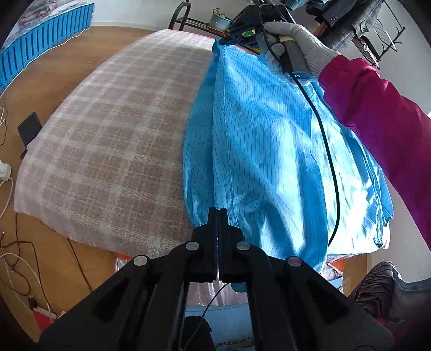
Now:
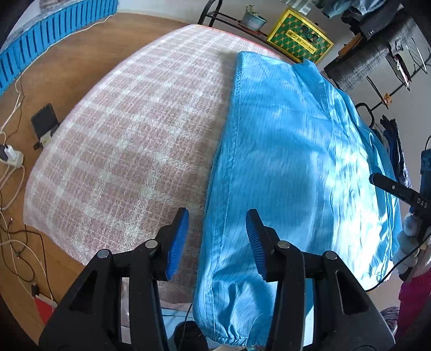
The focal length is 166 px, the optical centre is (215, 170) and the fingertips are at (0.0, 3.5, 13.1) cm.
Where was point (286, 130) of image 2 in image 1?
[260, 102]
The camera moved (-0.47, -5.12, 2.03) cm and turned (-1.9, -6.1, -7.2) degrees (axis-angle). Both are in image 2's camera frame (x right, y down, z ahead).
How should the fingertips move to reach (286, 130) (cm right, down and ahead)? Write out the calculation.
Match in image 1: (260, 102)
Lens distortion: small
With the camera's turn undone = (260, 102) rotated by (1.9, 6.1, 7.2) degrees = (289, 100)
Parallax in y = 100 - 130 = -30 px
Pixels from centre = 100 - 170 = -70 px
Depth = (focal length * move down - pixels from centre * move ahead) / parallax = (166 * (-5.12) - (-70) * 2.03) / (-30) = (-849.92 - (-142.1)) / (-30) = -707.82 / (-30) = 23.6 cm
Right of the camera ~ 10.9 cm
Down from the camera ~ -6.1 cm
Offset = (right, down, depth) - fingertips = (10.9, -6.1, 23.6) - (0.0, 3.5, 13.1) = (10.9, -9.6, 10.5) cm
Would closing now pinch that exact spot? no
